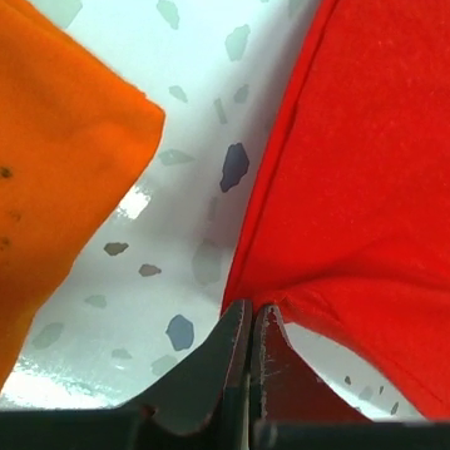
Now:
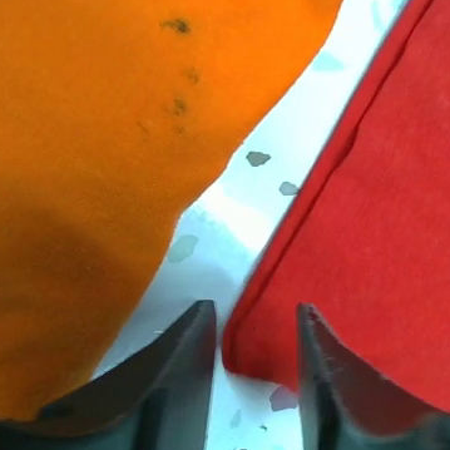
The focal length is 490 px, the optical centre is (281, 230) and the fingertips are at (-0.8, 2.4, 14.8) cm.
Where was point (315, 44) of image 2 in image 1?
[140, 163]
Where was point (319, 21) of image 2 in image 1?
[141, 144]
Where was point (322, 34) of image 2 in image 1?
[147, 153]
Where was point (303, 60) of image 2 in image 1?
[130, 179]
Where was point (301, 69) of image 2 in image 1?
[129, 186]
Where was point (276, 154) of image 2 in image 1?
[132, 243]
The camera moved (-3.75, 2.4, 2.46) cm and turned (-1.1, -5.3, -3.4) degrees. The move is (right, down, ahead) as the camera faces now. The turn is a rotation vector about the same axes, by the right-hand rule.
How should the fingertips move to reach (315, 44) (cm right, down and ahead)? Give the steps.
In image 1: (140, 163)
Lens distortion: small
Corrected for the turn = (140, 163) rotated by (1.1, 5.3, 3.4) degrees = (192, 148)
Parallax in x = 192 - 315 = -123 px
Pixels from centre = 192 - 281 = -89 px
Depth = (focal length * move right - pixels from centre * move ahead) / parallax = (490 * (-3.75) - (-89) * 2.46) / (-123) = (-1837.5 - (-218.94)) / (-123) = -1618.56 / (-123) = 13.2 cm
Right of the camera = (x - centre x) * depth / focal length = (315 - 281) * 13.2 / 490 = 0.9 cm
Down from the camera = (y - centre y) * depth / focal length = (44 - 230) * 13.2 / 490 = -5.0 cm
From the fingertips = (right, down, depth) - fingertips = (0.9, -5.0, 13.2) - (-0.8, 2.4, 14.8) = (1.7, -7.4, -1.6) cm
Would the fingertips close on that exact spot? no
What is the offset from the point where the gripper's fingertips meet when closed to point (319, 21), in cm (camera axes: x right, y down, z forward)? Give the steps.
In image 1: (141, 144)
Lens distortion: small
Corrected for the turn = (141, 144) rotated by (1.1, 5.3, 3.4) degrees = (194, 130)
Parallax in x = 194 - 319 = -125 px
Pixels from centre = 194 - 281 = -87 px
Depth = (focal length * move right - pixels from centre * move ahead) / parallax = (490 * (-3.75) - (-87) * 2.46) / (-125) = (-1837.5 - (-214.02)) / (-125) = -1623.48 / (-125) = 13.0 cm
Right of the camera = (x - centre x) * depth / focal length = (319 - 281) * 13.0 / 490 = 1.0 cm
Down from the camera = (y - centre y) * depth / focal length = (21 - 230) * 13.0 / 490 = -5.5 cm
From the fingertips = (right, down, depth) - fingertips = (1.0, -5.5, 13.0) - (-0.8, 2.4, 14.8) = (1.8, -7.9, -1.8) cm
Would the fingertips close on that exact spot? no
